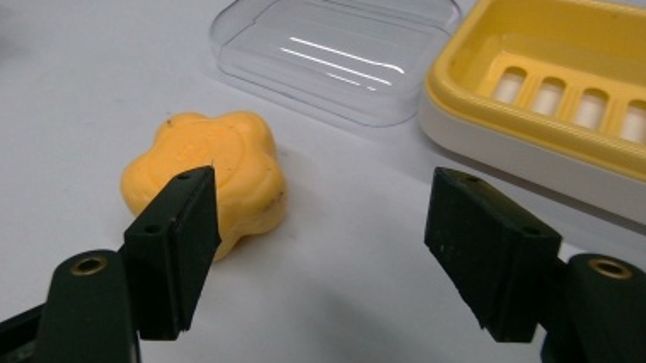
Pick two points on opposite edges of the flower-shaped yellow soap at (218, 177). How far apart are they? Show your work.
True size ~ 5.9 cm
Edge pixels: (154, 141), (284, 214)
Size in the image = sqrt((284 - 154)**2 + (214 - 141)**2) = 149 px
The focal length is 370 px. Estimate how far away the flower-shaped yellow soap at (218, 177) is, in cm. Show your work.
Depth = focal length * true size / size in the image = 370 * 5.9 / 149 = 14.7 cm
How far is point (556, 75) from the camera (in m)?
0.18
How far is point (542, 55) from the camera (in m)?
0.18
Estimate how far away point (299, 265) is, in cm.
14.6
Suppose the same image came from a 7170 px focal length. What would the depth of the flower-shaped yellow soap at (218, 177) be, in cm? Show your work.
Depth = focal length * true size / size in the image = 7170 * 5.9 / 149 = 283.9 cm
